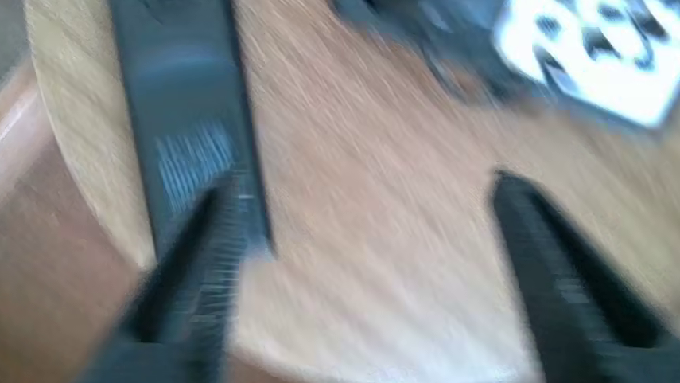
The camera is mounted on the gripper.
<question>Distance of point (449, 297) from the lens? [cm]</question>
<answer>26.5 cm</answer>
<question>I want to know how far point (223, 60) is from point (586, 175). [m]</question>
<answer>0.192 m</answer>
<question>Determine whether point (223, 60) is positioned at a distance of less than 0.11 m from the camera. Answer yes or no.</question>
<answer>No</answer>
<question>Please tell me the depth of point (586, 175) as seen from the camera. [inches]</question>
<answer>10.7 in</answer>
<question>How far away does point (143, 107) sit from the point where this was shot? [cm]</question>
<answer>21.7 cm</answer>
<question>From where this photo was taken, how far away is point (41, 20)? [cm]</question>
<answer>22.6 cm</answer>
